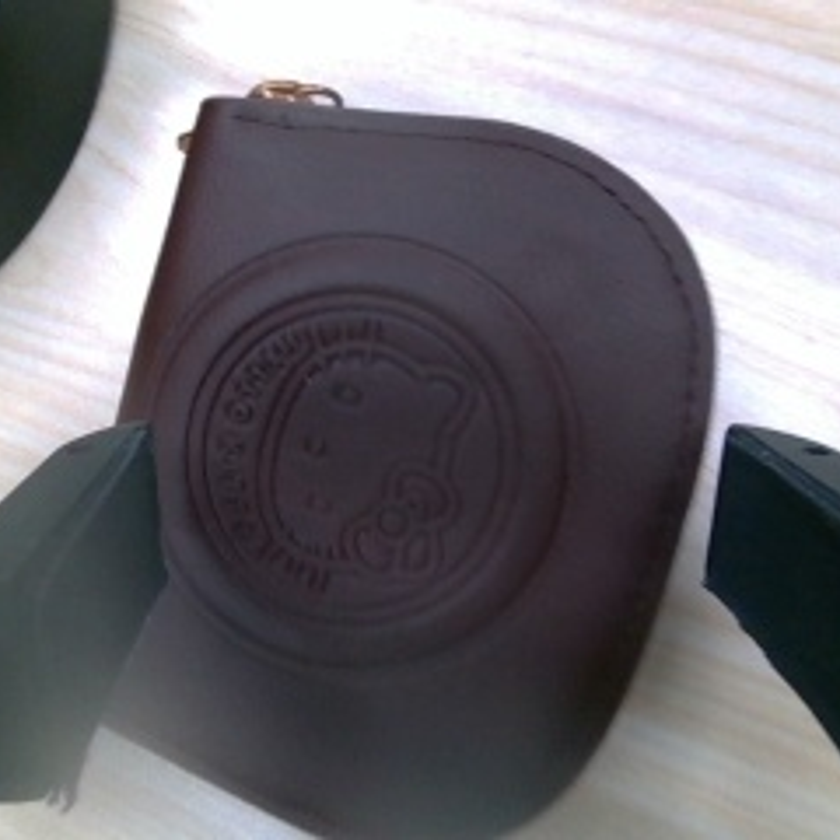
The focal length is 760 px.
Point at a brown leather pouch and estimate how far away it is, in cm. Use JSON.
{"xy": [421, 383], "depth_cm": 10.7}
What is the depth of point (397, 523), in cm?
10.9
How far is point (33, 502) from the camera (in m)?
0.077
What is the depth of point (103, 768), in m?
0.148
